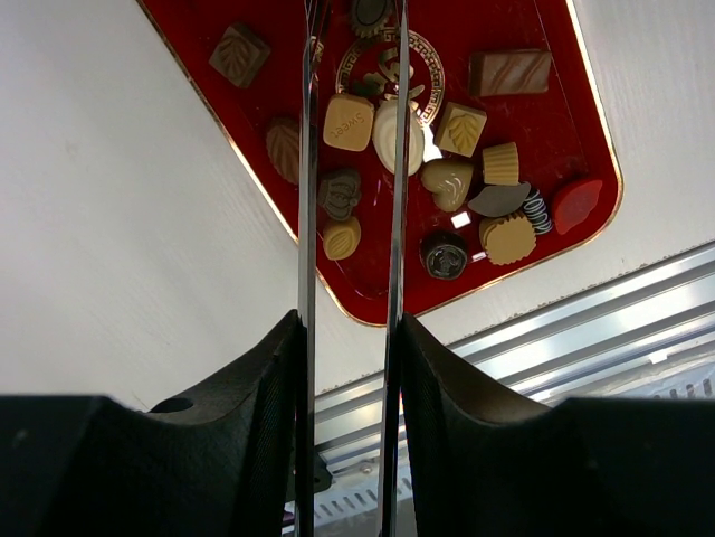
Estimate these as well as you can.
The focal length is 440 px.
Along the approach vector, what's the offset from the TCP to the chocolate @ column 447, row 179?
Something like 10.5 cm.
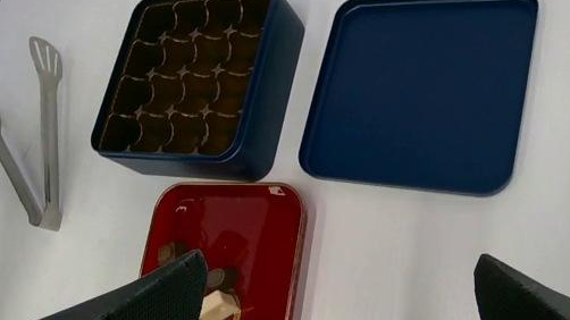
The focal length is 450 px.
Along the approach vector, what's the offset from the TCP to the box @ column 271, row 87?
Something like 26.5 cm.
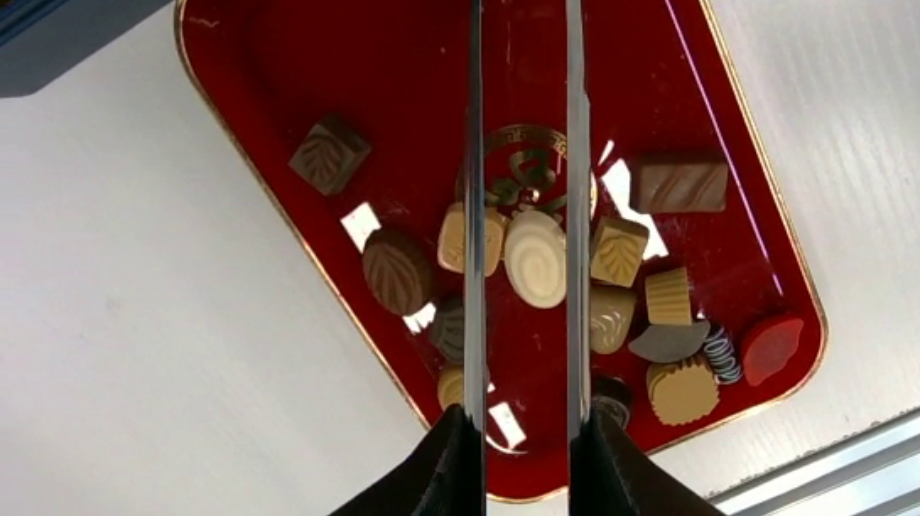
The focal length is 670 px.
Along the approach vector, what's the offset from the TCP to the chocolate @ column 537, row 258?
Something like 10.8 cm.
